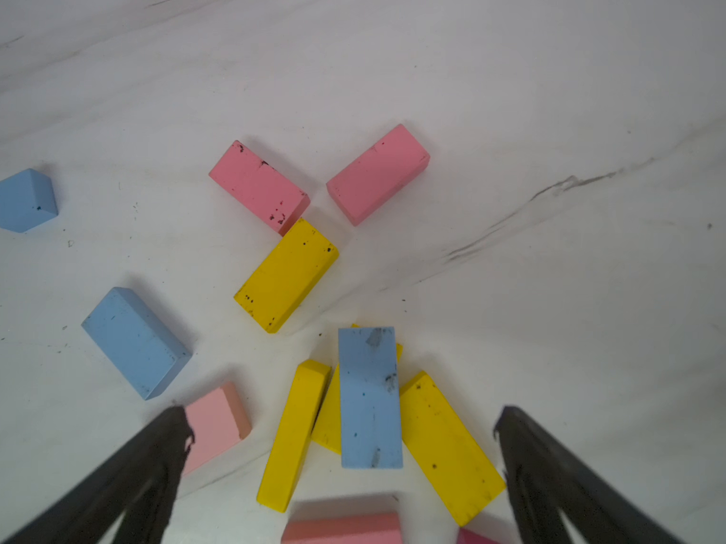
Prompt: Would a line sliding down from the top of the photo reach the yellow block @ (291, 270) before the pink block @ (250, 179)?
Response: no

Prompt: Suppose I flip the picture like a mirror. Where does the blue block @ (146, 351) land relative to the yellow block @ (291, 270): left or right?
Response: right

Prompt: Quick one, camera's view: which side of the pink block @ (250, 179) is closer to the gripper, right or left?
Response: right

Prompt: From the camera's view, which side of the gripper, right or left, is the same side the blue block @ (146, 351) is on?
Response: left

